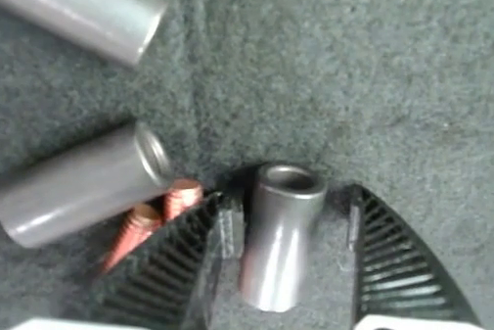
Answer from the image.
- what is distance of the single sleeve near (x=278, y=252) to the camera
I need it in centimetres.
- 11.5 centimetres
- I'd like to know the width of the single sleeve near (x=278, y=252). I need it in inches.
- 0.7 inches
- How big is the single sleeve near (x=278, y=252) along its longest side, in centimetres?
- 4.1 centimetres
